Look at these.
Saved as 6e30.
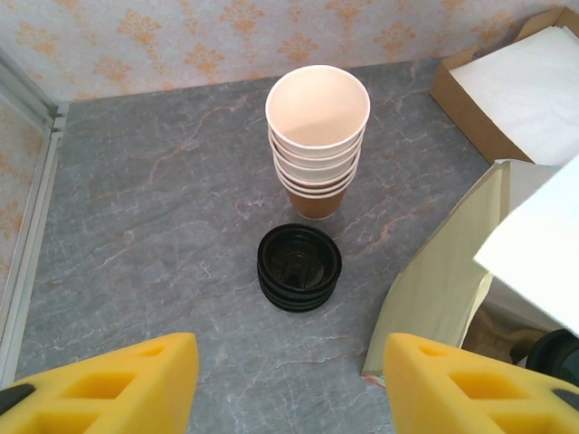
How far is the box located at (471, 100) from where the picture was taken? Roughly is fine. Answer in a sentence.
The camera is 444 mm from the box located at (471, 100).

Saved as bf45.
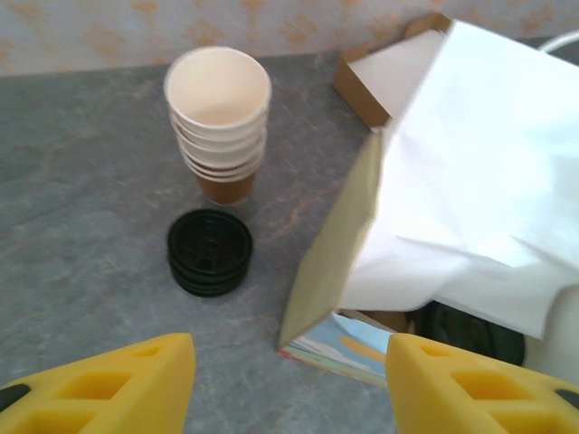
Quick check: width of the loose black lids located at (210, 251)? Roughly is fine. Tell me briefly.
About 86 mm.

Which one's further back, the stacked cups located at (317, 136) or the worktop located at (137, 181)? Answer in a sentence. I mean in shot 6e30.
The worktop, it's more distant.

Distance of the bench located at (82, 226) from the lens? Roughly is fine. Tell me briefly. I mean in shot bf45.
Around 426 mm.

